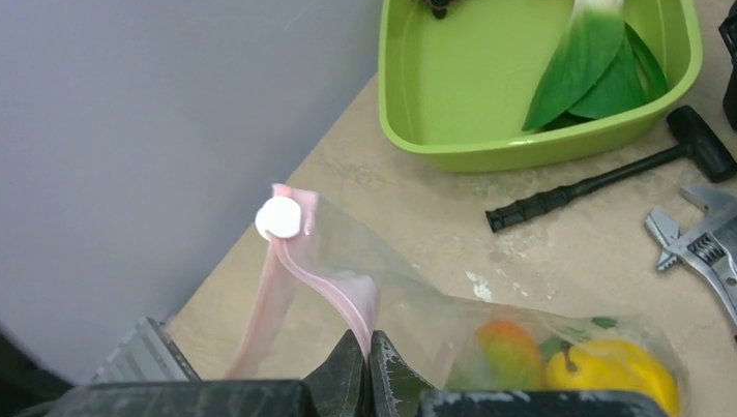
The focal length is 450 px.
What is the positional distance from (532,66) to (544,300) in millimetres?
265

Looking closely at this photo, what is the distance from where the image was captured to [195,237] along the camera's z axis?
0.560 m

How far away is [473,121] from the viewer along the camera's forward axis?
0.498m

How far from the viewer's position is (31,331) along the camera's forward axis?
471mm

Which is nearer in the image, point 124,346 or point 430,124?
point 430,124

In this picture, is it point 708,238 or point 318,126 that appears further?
point 318,126

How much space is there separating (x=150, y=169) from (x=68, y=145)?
0.080 metres

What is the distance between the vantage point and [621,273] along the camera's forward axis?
37.2 centimetres

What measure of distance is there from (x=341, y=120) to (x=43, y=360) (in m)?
0.444

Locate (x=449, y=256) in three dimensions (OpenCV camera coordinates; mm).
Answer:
(80, 47, 442)

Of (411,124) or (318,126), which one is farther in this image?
(318,126)

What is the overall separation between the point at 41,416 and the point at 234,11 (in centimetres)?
42.5

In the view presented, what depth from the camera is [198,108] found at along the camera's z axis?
491 millimetres

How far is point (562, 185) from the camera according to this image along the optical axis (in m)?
0.429

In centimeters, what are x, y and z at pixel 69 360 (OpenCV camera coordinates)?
(-34.9, 17.8, 51.7)

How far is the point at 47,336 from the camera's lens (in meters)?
0.485

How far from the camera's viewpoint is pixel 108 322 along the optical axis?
530 mm

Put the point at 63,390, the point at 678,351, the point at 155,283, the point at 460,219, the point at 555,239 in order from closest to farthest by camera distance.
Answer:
1. the point at 63,390
2. the point at 678,351
3. the point at 555,239
4. the point at 460,219
5. the point at 155,283

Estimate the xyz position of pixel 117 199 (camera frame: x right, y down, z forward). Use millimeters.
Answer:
(-264, -10, 474)

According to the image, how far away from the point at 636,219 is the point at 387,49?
0.308 meters

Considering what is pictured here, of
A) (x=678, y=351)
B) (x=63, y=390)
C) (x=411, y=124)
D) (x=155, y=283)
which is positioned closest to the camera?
(x=63, y=390)

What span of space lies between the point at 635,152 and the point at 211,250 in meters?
0.492

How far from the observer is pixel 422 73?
0.556 metres
